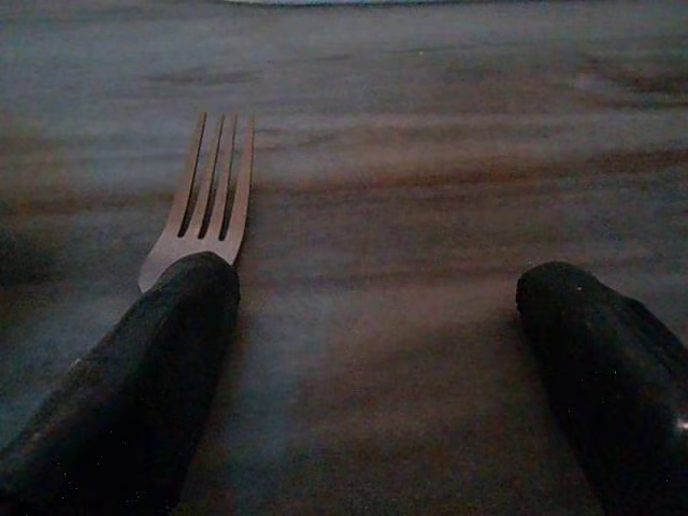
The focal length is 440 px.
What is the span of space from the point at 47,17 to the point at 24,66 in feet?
0.151

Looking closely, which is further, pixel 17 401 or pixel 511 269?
pixel 511 269

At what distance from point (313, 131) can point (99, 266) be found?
8.0 cm

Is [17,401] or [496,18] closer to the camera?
[17,401]

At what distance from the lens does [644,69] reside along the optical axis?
0.187 m

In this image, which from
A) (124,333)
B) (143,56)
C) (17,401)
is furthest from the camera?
(143,56)

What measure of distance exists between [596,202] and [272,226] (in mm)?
97

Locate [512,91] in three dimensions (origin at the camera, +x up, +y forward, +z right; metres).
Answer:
(0.064, 0.172, 0.066)

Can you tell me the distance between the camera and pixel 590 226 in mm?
125

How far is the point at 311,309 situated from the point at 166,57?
0.142 meters

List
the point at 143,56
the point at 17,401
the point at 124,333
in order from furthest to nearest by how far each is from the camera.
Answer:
the point at 143,56 > the point at 17,401 > the point at 124,333

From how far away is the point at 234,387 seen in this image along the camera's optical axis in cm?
9.1

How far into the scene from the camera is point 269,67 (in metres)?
0.180

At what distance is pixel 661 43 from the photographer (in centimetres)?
20.3

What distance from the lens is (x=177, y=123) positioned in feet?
0.496

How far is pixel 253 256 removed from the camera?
0.115 meters

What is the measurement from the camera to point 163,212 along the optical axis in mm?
123

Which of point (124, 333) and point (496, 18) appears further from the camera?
point (496, 18)

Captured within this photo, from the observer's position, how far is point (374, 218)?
0.125 metres

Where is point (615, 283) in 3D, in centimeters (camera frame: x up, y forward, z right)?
(-0.8, 11.1, 6.9)

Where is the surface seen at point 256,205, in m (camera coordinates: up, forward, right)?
(0.014, 0.126, -0.026)

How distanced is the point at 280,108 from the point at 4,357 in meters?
0.112

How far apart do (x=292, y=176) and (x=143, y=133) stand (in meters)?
0.055
